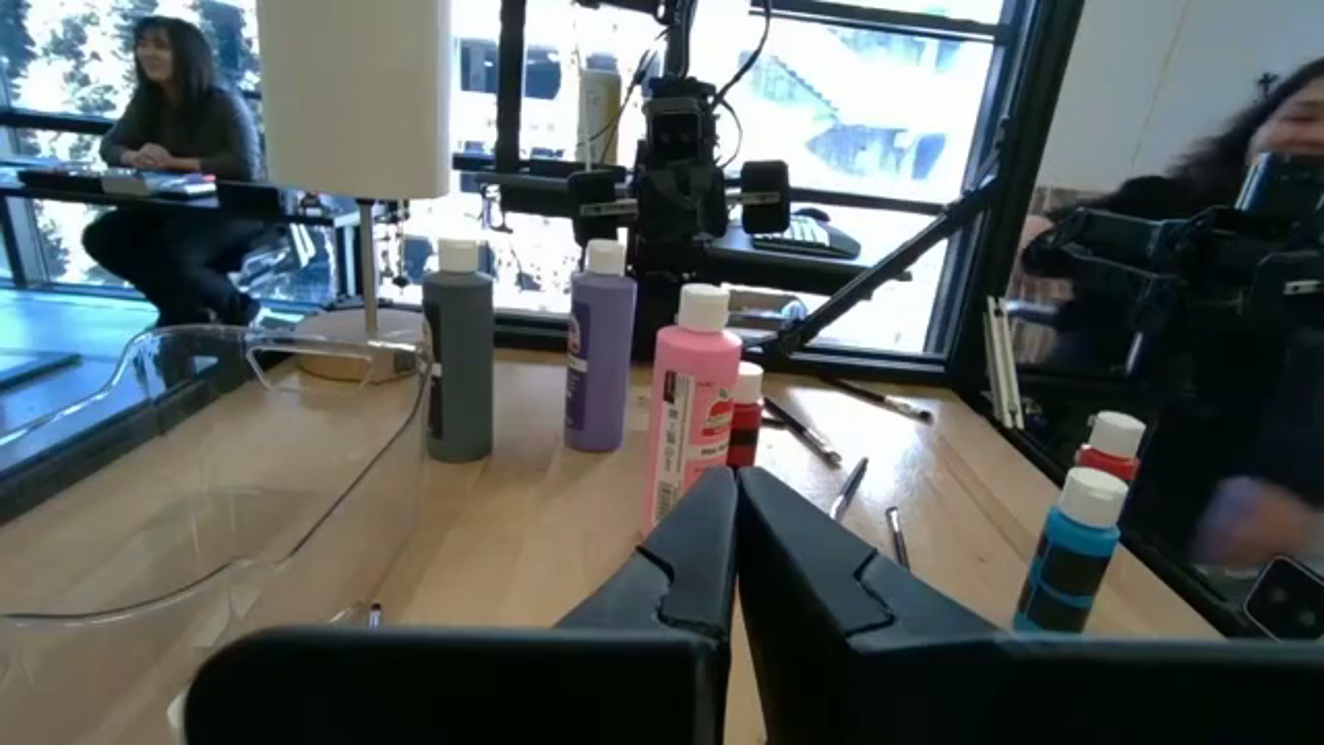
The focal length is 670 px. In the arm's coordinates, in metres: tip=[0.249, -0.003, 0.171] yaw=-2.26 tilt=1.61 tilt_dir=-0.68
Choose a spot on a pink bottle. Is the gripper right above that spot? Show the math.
Pink bottle: pixel (696, 361)
Spot straight below the gripper: below the image
Gap right in the image ≈ 0.010 m
Gap up in the image ≈ 0.258 m
Image right, in the arm's axes = (cos(yaw), sin(yaw)) = (cos(-2.26), sin(-2.26)) = (-0.636, -0.772)
Image up, in the arm's axes = (-sin(yaw), cos(yaw)) = (0.772, -0.636)
Move = gap right × image right + gap up × image up = 0.010 × (-0.636, -0.772) + 0.258 × (0.772, -0.636) = (0.193, -0.172) m
Goal = tip + move = (0.249, -0.003) + (0.193, -0.172) = (0.442, -0.175) m
Length of the move = √(0.193² + (-0.172)²) = 0.259 m
Lined up (within 0.02 m)? 0.259 ≥ 0.02, so no
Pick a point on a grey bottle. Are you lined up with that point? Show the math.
Grey bottle: pixel (458, 288)
Spot straight below the gripper: below the image
Gap right in the image ≈ -0.151 m
Gap up in the image ≈ 0.353 m
Image right, in the arm's axes = (cos(yaw), sin(yaw)) = (cos(-2.26), sin(-2.26)) = (-0.636, -0.772)
Image up, in the arm's axes = (-sin(yaw), cos(yaw)) = (0.772, -0.636)
Move = gap right × image right + gap up × image up = -0.151 × (-0.636, -0.772) + 0.353 × (0.772, -0.636) = (0.369, -0.108) m
Goal = tip + move = (0.249, -0.003) + (0.369, -0.108) = (0.618, -0.111) m
Length of the move = √(0.369² + (-0.108)²) = 0.384 m
Lined up (within 0.02 m)? 0.384 ≥ 0.02, so no
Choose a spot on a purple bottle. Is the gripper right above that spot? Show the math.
Purple bottle: pixel (600, 286)
Spot straight below the gripper: below the image
Gap right in the image ≈ -0.057 m
Gap up in the image ≈ 0.383 m
Image right, in the arm's axes = (cos(yaw), sin(yaw)) = (cos(-2.26), sin(-2.26)) = (-0.636, -0.772)
Image up, in the arm's axes = (-sin(yaw), cos(yaw)) = (0.772, -0.636)
Move = gap right × image right + gap up × image up = -0.057 × (-0.636, -0.772) + 0.383 × (0.772, -0.636) = (0.332, -0.200) m
Goal = tip + move = (0.249, -0.003) + (0.332, -0.200) = (0.581, -0.203) m
Length of the move = √(0.332² + (-0.200)²) = 0.388 m
Lined up (within 0.02 m)? 0.388 ≥ 0.02, so no
